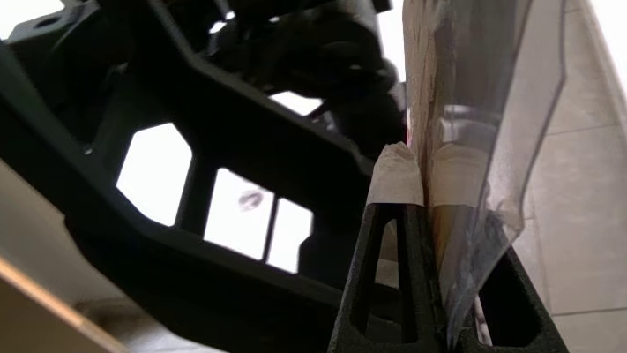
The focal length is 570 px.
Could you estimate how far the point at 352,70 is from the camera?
48.2 cm

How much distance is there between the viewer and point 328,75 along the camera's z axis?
1.578 ft

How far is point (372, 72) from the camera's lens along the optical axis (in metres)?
0.487

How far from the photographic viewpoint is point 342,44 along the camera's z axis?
0.465 metres

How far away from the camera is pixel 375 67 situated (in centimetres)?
48.5

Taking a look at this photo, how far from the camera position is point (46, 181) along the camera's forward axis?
5.57 inches

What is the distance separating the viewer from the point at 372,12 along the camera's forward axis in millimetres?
459
